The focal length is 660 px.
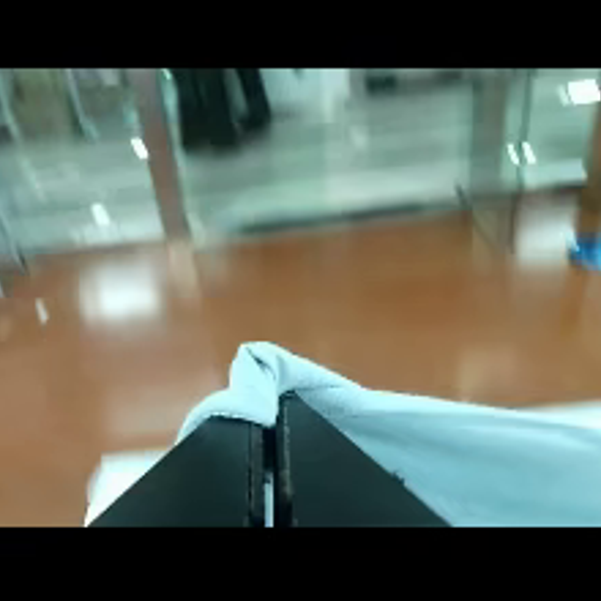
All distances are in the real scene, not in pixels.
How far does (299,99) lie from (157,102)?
0.697 ft

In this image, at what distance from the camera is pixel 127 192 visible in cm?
103.8

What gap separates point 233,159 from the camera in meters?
1.03

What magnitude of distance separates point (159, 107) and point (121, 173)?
4.82 inches

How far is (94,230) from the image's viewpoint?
3.494 feet

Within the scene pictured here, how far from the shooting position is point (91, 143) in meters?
0.99

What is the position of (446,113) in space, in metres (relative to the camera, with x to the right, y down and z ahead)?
(0.224, -0.287, 1.019)

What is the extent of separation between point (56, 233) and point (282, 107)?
421 mm

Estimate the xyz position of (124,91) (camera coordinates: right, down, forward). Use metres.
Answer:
(-0.258, -0.307, 0.957)

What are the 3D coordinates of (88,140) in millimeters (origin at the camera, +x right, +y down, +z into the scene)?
(-322, -244, 992)

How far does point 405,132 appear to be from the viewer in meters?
1.03

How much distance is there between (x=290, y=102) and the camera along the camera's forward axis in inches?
39.29

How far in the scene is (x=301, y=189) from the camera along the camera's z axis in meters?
1.06

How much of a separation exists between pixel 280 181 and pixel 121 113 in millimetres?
262

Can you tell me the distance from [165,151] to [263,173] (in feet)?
0.51

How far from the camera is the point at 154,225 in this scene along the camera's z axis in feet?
3.50

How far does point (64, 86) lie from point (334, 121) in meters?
0.40

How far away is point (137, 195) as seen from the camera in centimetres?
104.1
